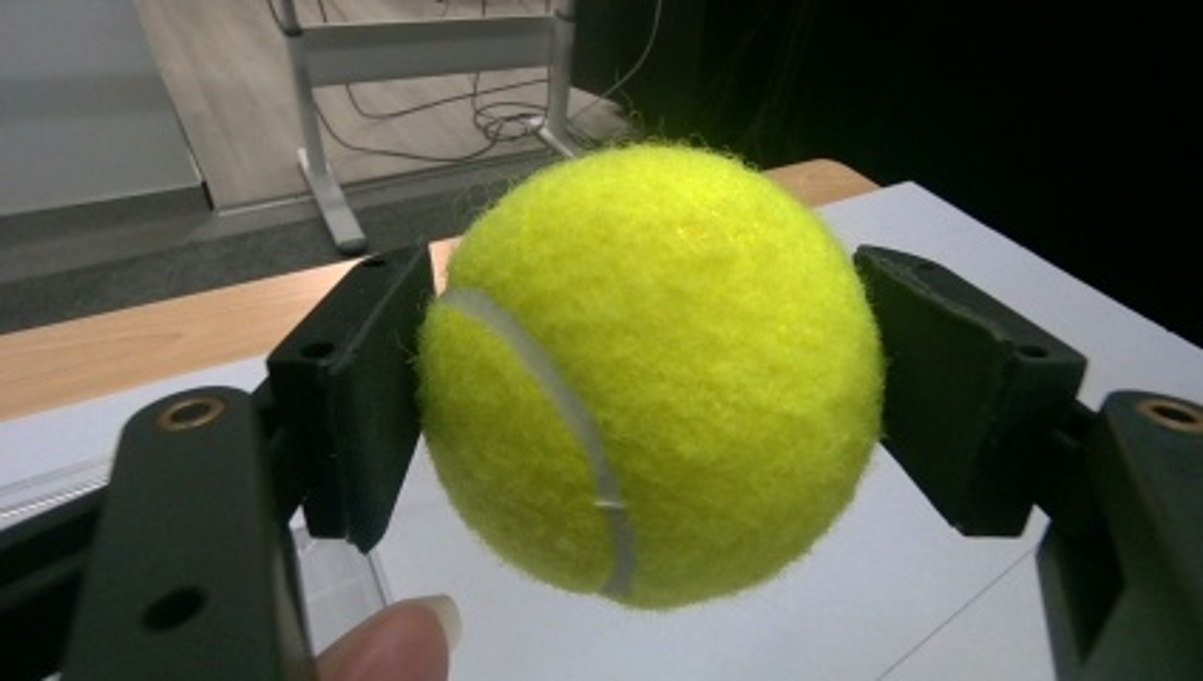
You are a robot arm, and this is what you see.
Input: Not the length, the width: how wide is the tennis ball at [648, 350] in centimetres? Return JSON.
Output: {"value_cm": 6.8}
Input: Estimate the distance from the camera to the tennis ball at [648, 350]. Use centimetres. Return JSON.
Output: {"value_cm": 7.6}
